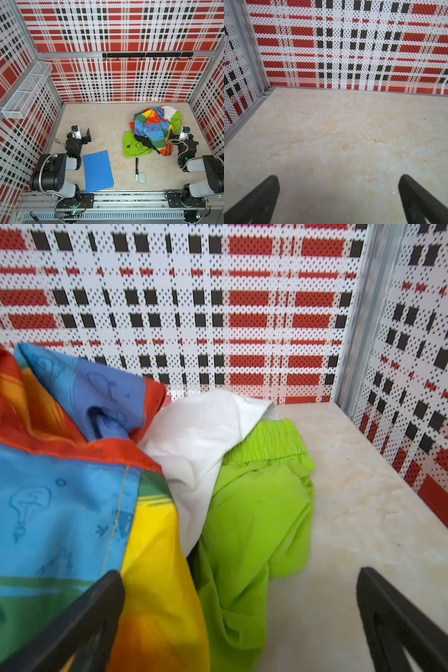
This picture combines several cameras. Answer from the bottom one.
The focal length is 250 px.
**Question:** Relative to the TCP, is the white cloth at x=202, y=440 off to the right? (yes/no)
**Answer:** no

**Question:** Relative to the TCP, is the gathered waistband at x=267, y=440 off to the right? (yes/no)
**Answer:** yes

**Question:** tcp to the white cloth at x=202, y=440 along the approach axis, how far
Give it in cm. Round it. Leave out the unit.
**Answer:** 16

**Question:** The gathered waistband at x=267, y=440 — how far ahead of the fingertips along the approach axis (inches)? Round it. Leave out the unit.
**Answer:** 7

